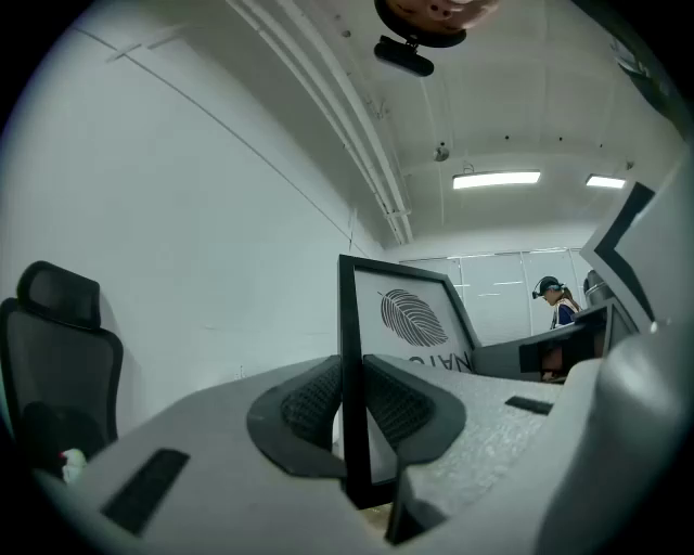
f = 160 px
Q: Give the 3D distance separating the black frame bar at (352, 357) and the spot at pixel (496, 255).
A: about 320.1 cm
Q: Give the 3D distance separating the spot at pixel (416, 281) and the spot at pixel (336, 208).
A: about 173.6 cm
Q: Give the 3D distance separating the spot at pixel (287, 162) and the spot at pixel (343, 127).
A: about 59.0 cm
